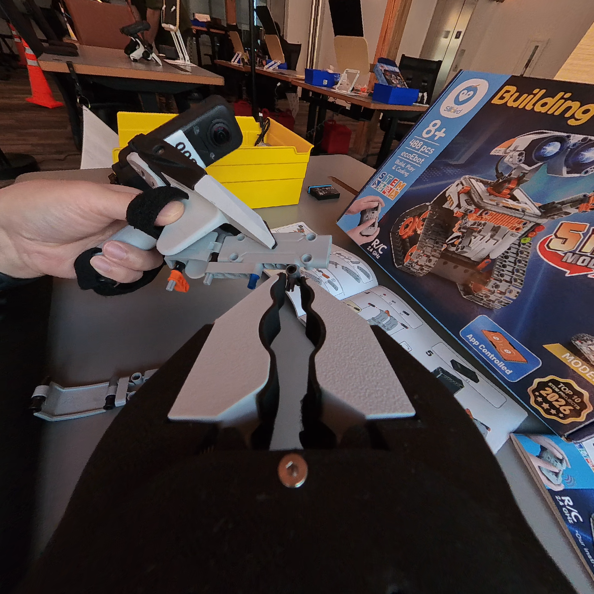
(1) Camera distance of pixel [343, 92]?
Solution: I'd estimate 2.06m.
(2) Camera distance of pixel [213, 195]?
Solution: I'd estimate 0.16m.
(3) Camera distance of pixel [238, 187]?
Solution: I'd estimate 0.40m.
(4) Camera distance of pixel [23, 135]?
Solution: I'd estimate 2.57m.
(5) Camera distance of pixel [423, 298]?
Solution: I'd estimate 0.26m.
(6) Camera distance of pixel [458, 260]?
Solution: I'd estimate 0.24m.
